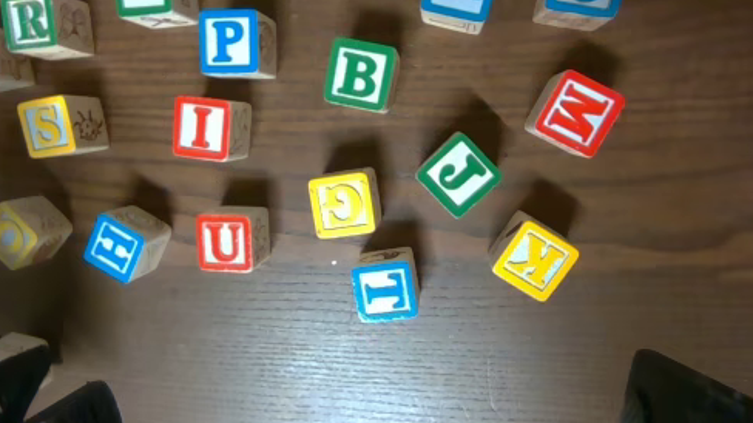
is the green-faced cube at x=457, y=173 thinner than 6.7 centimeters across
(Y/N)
Y
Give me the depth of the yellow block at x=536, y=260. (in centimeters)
24 centimeters
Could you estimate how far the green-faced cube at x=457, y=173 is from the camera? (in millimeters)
237 millimeters
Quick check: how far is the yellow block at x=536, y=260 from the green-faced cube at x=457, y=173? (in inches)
2 inches
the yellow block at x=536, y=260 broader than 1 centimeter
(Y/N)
Y
